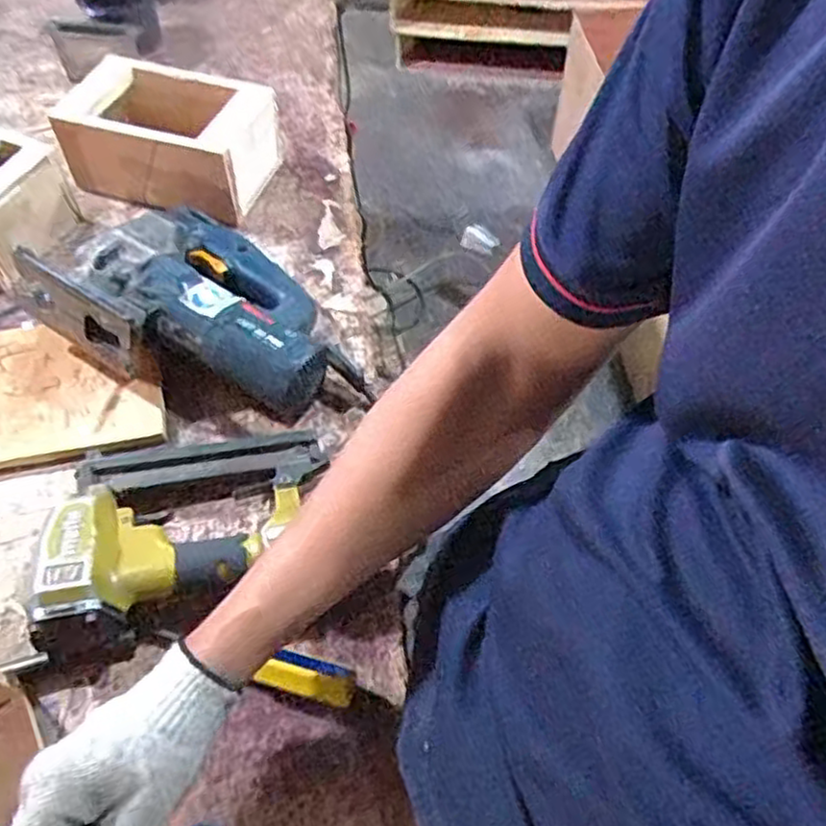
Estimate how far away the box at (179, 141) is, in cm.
77.4
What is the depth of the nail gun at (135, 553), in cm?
52.6
